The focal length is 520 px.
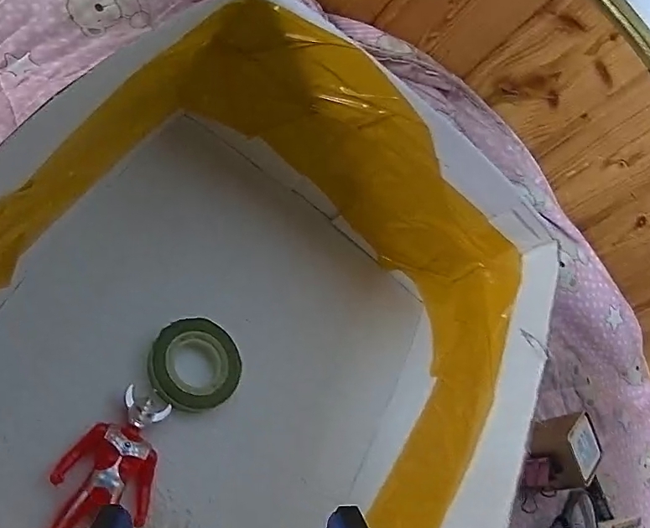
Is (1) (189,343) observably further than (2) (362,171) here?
No

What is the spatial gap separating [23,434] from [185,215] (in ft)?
0.493

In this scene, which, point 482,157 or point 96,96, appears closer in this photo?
point 96,96

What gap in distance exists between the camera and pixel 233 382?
0.256 m

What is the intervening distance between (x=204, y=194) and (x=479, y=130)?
10.02 inches

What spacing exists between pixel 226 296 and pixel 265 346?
0.035m

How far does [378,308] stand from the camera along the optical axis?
0.341m

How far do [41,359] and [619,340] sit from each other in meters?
0.512

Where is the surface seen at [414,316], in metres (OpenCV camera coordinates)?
(0.063, 0.035, 0.356)

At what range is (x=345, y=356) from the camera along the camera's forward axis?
0.311 metres

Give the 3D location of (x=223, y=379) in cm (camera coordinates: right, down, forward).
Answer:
(-5.1, 5.8, 25.4)

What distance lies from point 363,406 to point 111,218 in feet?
0.596

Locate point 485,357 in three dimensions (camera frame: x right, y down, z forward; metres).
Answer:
(0.086, 0.045, 0.262)

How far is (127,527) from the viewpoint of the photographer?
0.099 meters

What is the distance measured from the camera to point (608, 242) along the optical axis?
480 mm

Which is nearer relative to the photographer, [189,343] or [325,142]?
[189,343]

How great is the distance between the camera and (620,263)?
1.606 ft

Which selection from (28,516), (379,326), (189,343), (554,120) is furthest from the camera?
(554,120)

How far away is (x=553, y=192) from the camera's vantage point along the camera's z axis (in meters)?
0.467

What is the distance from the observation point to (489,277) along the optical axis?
31.3 cm

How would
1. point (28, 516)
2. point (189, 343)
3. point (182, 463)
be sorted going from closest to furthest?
point (28, 516) < point (182, 463) < point (189, 343)

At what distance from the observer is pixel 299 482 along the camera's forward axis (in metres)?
0.259

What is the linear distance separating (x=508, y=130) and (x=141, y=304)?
13.91 inches
